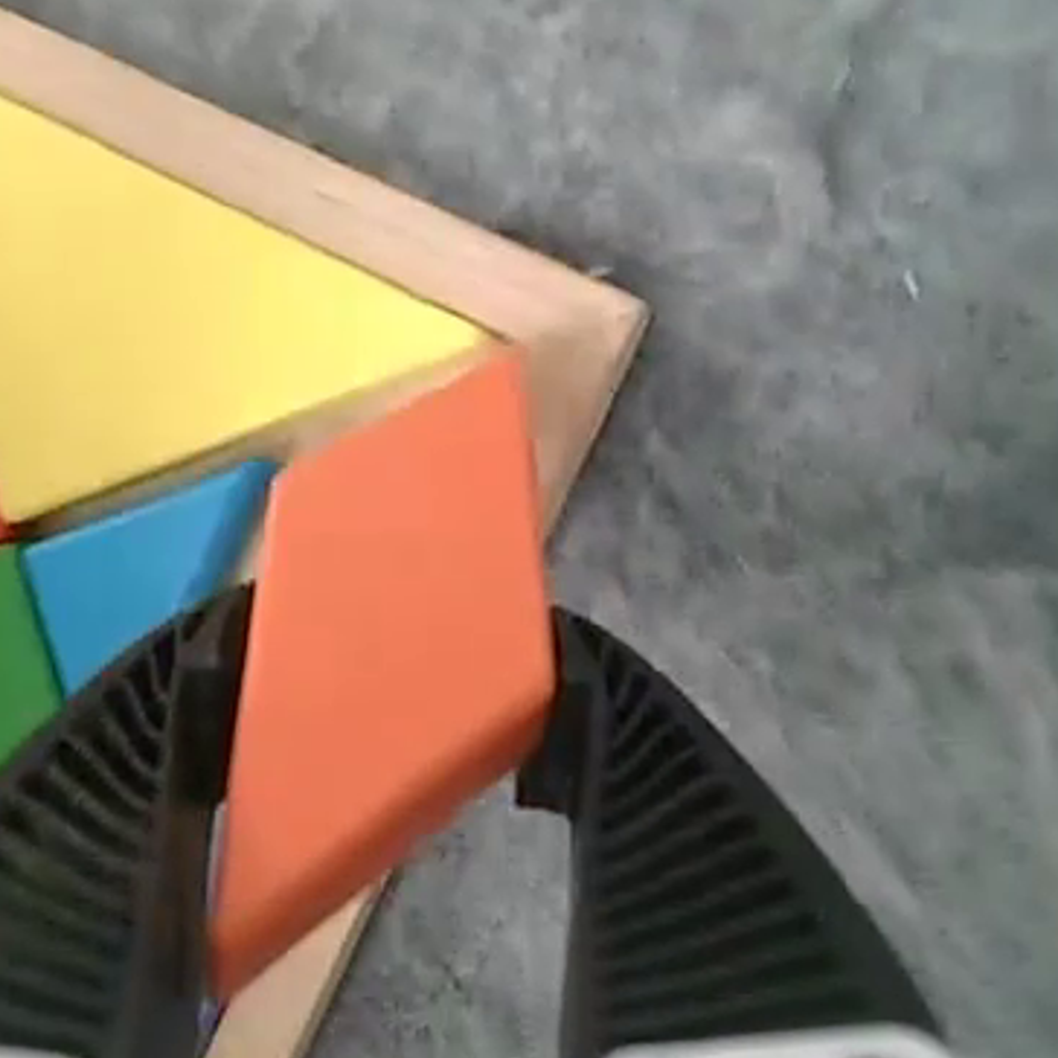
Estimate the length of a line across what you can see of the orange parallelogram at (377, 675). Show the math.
True size ≈ 2.6 cm
Opposite edges: (249, 658), (549, 699)
Size in the image = √((549 - 249)² + (699 - 658)²) = 303 px
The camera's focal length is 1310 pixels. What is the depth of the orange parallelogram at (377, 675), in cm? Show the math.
Depth = focal length · true size / size in the image = 1310 · 2.6 / 303 = 11.2 cm
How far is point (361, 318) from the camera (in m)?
0.16
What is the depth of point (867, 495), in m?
0.15
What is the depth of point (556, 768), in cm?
11.7
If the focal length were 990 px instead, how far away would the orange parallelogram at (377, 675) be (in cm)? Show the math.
Depth = focal length · true size / size in the image = 990 · 2.6 / 303 = 8.5 cm
